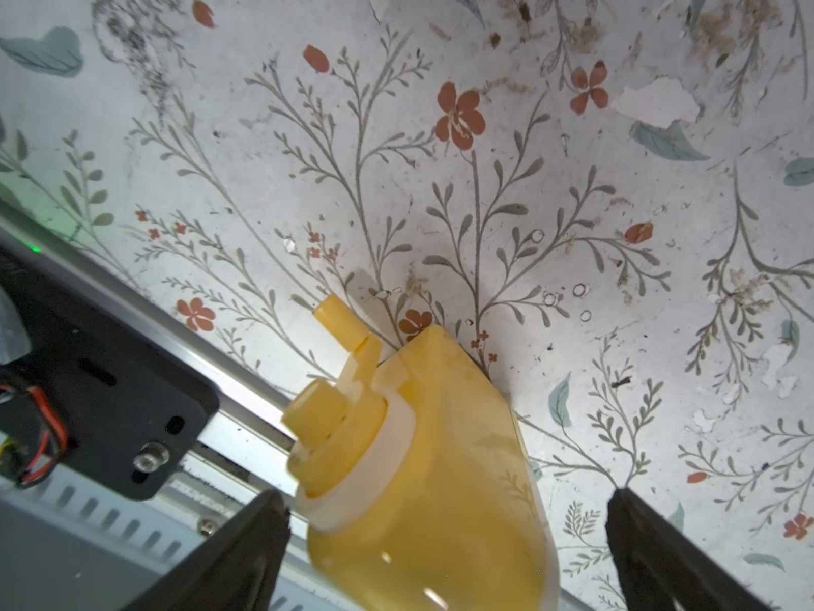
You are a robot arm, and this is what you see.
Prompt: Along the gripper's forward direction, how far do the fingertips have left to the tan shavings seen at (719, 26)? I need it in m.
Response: 0.082

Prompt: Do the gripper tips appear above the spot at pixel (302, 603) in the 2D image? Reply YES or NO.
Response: YES.

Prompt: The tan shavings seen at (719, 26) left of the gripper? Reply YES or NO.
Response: NO.

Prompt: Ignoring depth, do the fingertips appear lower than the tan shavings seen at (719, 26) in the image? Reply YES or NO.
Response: YES.

